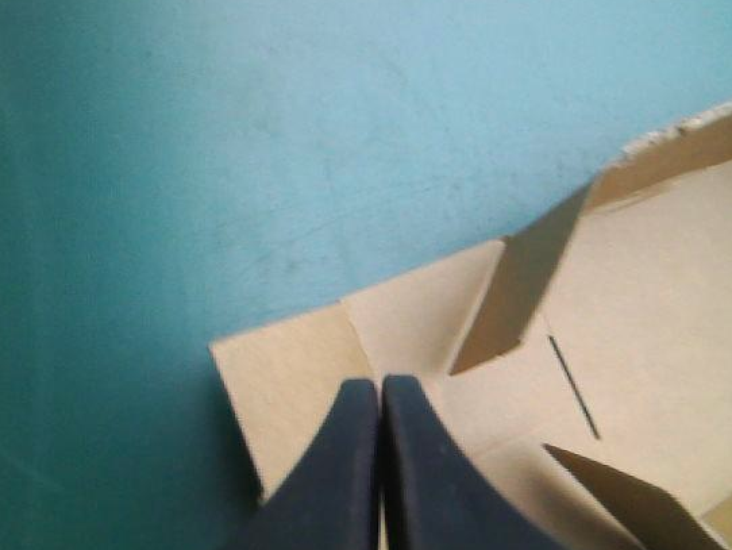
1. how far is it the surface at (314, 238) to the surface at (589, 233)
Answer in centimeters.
16.3 centimeters.
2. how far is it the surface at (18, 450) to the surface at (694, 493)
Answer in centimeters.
34.6 centimeters.
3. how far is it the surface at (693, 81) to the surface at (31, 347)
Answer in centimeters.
43.2 centimeters.
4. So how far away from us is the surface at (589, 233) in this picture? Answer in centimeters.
39.3 centimeters.
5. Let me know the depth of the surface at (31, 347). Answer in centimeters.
31.9 centimeters.
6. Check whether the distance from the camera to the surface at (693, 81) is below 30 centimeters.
No.
